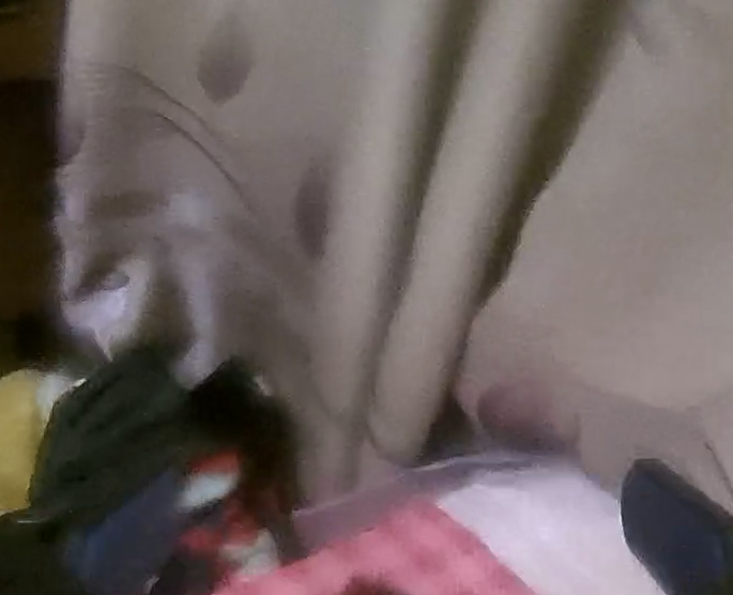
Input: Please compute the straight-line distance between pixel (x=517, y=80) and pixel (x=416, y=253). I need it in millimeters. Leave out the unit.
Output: 111
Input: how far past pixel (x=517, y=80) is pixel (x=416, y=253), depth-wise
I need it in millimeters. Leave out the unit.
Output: 78
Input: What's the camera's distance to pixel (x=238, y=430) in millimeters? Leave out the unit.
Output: 680
